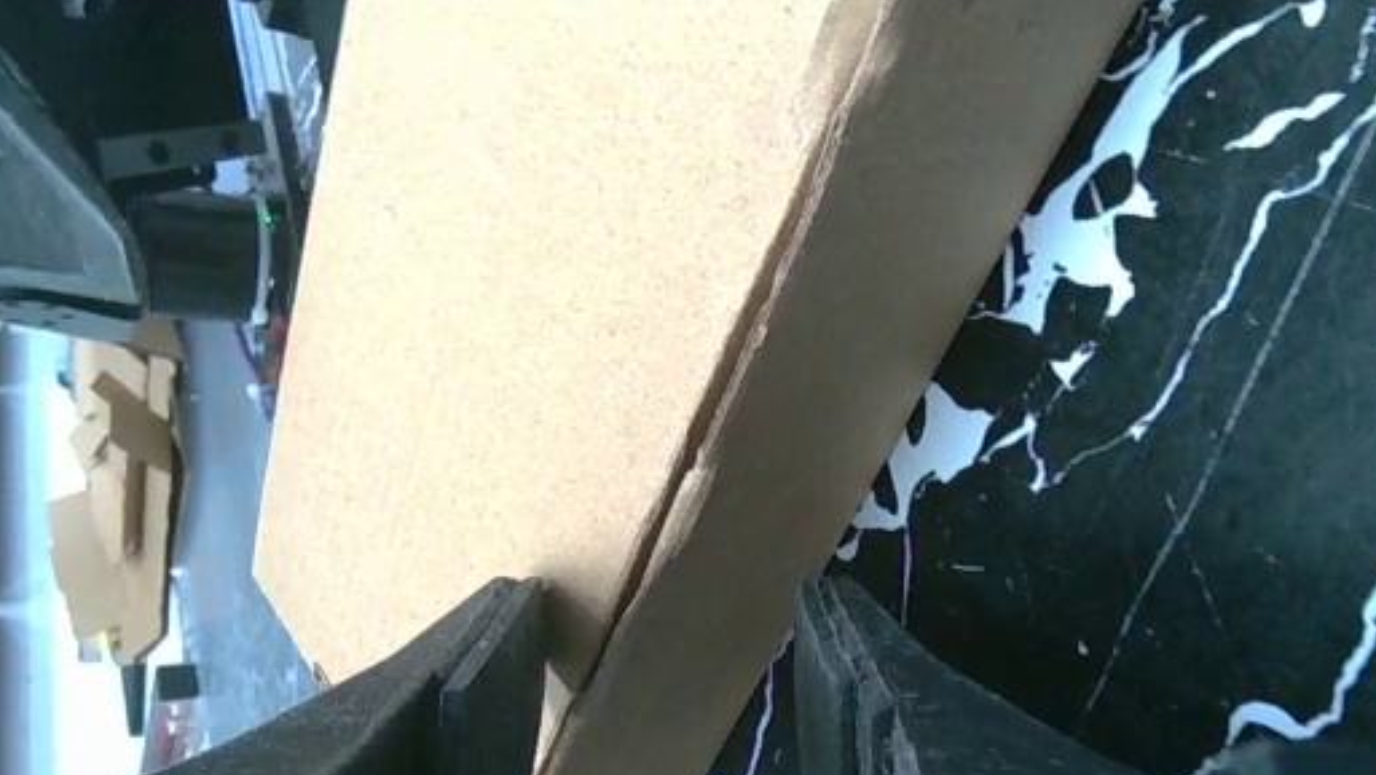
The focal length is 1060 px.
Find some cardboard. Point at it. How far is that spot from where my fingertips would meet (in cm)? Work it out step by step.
Where the fingertips would meet: pixel (671, 598), depth ≈ 14.9 cm
Cardboard: pixel (706, 122), depth ≈ 11.6 cm
Ahead = object depth − fingertip depth = 11.6 − 14.9 = -3.3 cm
Right of the fingertips ≈ 0.6 cm
Down from the fingertips ≈ -5.6 cm
Straight-line distance = √(ahead² + right² + down²) = √((-3.3)² + 0.6² + (-5.6)²) = 6.5 cm
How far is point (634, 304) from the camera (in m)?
0.13
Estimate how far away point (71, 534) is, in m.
1.17
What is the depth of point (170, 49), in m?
0.27
